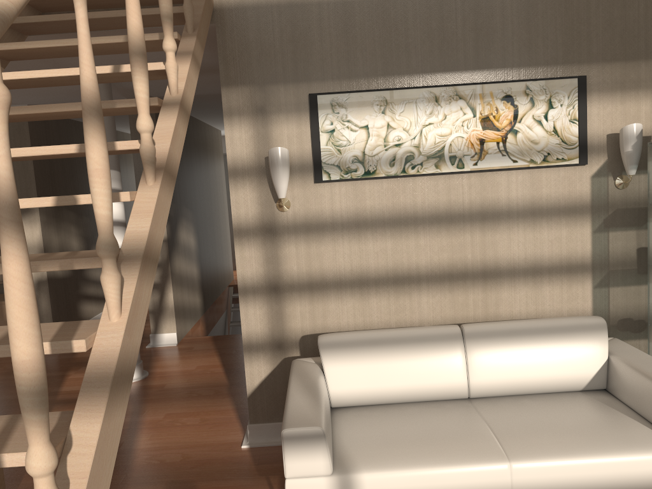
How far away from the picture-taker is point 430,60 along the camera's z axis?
310 centimetres

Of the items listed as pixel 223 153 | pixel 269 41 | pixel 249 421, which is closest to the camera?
pixel 269 41

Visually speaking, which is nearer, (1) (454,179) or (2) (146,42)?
(2) (146,42)

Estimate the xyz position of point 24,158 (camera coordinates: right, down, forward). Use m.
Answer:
(-1.07, -0.30, 2.01)

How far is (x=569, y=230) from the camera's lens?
3.22 metres

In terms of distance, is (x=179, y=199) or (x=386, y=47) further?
(x=179, y=199)

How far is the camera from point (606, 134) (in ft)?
10.4

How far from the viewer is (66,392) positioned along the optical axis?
443 cm

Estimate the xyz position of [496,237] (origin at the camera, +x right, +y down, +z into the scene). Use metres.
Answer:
(0.97, -0.04, 3.22)

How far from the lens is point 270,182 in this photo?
3169 millimetres

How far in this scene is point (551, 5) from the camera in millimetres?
3078

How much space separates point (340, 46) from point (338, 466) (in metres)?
2.14

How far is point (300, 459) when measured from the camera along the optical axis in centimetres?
219

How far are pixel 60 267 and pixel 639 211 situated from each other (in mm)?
3029

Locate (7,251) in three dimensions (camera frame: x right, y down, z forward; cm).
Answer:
(-54, 1, 96)

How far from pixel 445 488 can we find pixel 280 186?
1.67 meters

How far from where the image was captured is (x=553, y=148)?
3152 mm

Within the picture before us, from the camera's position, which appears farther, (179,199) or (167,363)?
(179,199)

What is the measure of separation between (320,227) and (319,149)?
43 cm

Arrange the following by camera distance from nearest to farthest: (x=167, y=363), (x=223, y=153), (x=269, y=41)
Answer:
1. (x=269, y=41)
2. (x=167, y=363)
3. (x=223, y=153)

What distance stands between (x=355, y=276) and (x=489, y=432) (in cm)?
115

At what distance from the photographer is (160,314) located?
5552 mm

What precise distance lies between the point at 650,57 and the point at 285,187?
214cm
